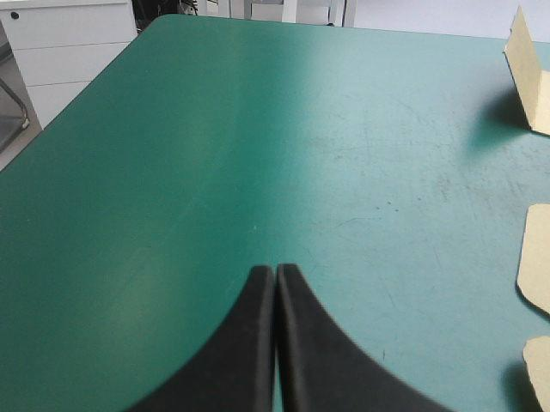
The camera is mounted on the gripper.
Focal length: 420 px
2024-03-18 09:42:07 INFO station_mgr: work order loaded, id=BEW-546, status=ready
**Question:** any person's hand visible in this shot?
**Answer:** No, there's no person's hand in view.

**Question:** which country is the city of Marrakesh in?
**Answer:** Marrakesh is in Morocco.

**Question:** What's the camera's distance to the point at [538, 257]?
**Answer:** 33.1 centimeters.

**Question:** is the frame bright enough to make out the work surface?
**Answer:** Yes, the lighting is bright enough to see the surface clearly.

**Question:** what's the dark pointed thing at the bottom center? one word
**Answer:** Gripper

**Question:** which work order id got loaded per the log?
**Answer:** The loaded work order id is BEW-546.

